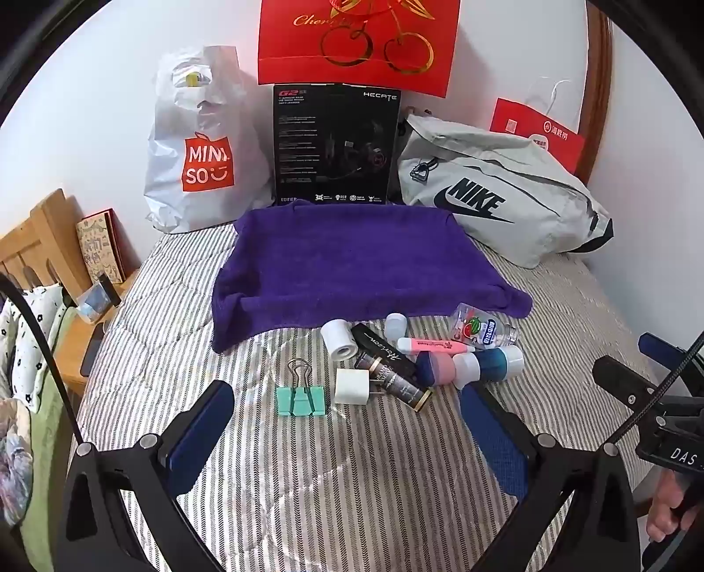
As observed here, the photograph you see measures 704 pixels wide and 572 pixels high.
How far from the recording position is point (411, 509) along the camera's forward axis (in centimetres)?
12.4

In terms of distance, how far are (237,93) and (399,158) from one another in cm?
31.2

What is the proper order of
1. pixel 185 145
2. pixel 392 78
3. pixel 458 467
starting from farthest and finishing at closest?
1. pixel 392 78
2. pixel 185 145
3. pixel 458 467

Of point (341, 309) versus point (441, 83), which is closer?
point (341, 309)

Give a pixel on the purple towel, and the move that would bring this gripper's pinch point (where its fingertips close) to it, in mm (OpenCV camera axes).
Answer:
[352, 260], offset (5, -87, 177)

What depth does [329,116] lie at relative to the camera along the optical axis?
0.37 m

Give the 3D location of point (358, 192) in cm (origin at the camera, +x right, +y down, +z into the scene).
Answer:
(1.9, -20.6, 45.9)

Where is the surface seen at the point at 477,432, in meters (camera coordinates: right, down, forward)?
(0.048, 0.047, 0.084)

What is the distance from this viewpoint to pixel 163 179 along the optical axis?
31.4cm

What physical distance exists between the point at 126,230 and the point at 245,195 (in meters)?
0.40

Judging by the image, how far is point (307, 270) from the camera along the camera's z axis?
28.8cm

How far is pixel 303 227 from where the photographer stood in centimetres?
37.6

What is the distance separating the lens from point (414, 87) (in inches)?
13.39

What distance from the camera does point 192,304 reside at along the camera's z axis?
23.7 centimetres

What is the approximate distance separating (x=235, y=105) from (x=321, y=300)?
309mm

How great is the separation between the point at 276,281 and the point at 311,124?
0.963 ft

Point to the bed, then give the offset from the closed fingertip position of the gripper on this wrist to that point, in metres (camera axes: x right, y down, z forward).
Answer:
[308,475], offset (-0.024, 0.068, 0.008)

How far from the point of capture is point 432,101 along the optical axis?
1.409ft

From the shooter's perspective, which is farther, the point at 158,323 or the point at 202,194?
the point at 202,194
